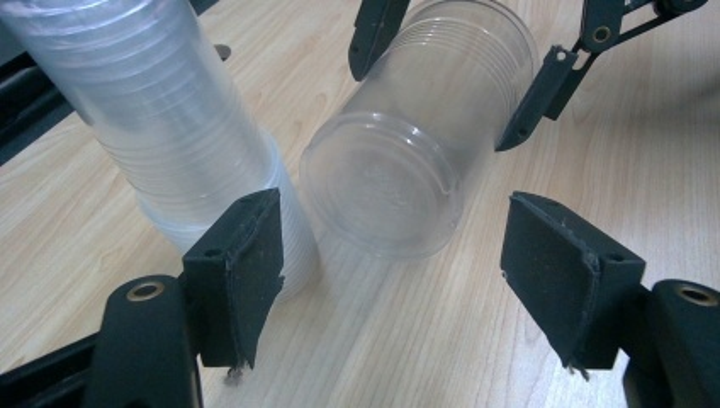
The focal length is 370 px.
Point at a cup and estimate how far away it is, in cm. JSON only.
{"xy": [393, 157], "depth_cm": 11.3}
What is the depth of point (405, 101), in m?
0.118
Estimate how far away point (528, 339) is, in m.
0.202
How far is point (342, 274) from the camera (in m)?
0.239
